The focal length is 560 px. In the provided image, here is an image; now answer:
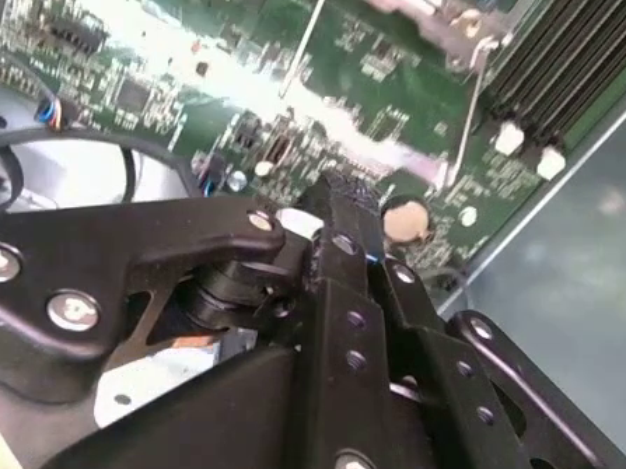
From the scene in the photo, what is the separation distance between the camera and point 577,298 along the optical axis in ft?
0.678

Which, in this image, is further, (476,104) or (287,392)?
(476,104)

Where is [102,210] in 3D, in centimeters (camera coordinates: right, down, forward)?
(-3.4, -0.4, 9.0)

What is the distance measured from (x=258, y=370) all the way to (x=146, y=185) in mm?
193

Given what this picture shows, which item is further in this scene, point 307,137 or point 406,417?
point 307,137

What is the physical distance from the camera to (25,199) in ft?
0.852

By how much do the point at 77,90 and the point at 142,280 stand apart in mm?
157

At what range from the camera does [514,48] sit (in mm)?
204

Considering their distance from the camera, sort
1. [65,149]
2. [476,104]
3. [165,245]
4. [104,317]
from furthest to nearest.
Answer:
[65,149]
[476,104]
[165,245]
[104,317]

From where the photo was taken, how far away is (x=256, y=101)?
217 millimetres

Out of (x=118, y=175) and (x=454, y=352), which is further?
(x=118, y=175)

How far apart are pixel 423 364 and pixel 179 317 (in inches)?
1.84

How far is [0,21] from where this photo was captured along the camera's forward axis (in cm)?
20.0

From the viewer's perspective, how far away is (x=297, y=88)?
21.4 centimetres

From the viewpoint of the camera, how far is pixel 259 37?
0.203m

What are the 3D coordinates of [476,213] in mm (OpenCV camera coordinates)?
(71, -9, 244)

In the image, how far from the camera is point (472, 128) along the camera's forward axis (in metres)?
0.222

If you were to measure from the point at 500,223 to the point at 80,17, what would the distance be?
0.620 feet

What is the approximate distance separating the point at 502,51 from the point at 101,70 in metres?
0.150

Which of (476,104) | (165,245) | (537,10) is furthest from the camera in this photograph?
(476,104)

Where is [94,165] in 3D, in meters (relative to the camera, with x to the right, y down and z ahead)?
(-0.098, -0.031, 0.248)

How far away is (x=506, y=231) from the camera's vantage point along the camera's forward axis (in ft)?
0.802

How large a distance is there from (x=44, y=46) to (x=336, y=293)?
0.171m
